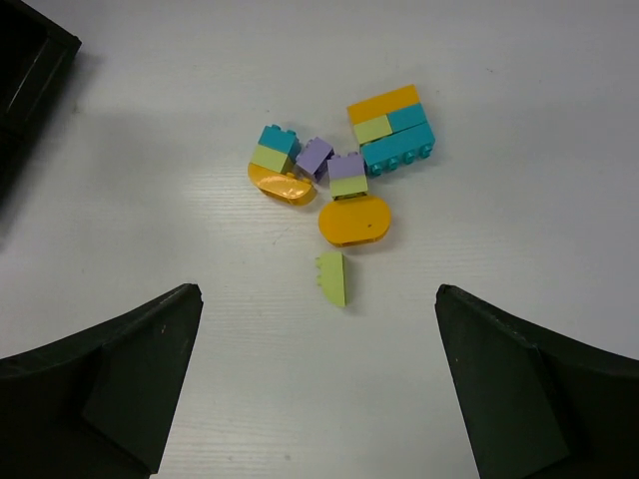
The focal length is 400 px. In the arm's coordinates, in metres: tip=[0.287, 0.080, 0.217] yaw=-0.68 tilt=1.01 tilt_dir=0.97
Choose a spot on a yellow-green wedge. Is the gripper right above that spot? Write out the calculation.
Yellow-green wedge: pixel (334, 277)
Spot straight below the gripper: (349, 294)
Offset right in the picture ~ -0.011 m
Offset up in the picture ~ 0.014 m
Picture right, in the arm's axes = (cos(yaw), sin(yaw)) = (cos(-0.68), sin(-0.68)) = (0.778, -0.629)
Picture up, in the arm's axes = (-sin(yaw), cos(yaw)) = (0.629, 0.778)
Move = offset right * picture right + offset up * picture up = -0.011 * (0.778, -0.629) + 0.014 * (0.629, 0.778) = (0.000, 0.018) m
New position = tip + move = (0.287, 0.080) + (0.000, 0.018) = (0.287, 0.098) m
Length of the move = sqrt(0.000**2 + 0.018**2) = 0.018 m
Lined up (within 0.02 m)? 0.018 < 0.02, so yes
